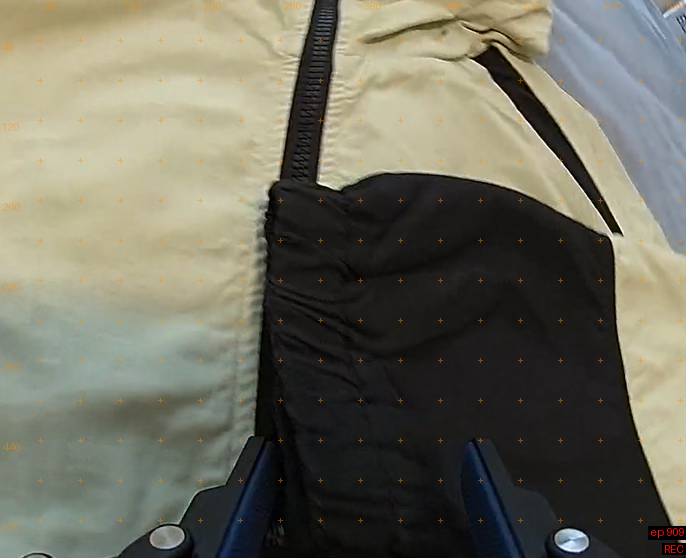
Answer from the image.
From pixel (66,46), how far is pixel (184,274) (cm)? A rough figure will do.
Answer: around 9 centimetres
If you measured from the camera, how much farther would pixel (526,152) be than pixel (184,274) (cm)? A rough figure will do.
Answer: around 9 centimetres
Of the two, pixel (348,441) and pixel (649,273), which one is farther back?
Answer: pixel (649,273)
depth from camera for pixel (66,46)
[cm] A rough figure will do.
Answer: around 12 centimetres
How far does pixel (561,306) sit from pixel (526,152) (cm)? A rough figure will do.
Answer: around 8 centimetres
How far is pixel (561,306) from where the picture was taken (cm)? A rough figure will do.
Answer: around 18 centimetres
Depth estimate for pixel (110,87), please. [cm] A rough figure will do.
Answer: around 12 centimetres
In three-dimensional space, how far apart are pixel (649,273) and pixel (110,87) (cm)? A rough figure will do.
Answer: around 27 centimetres
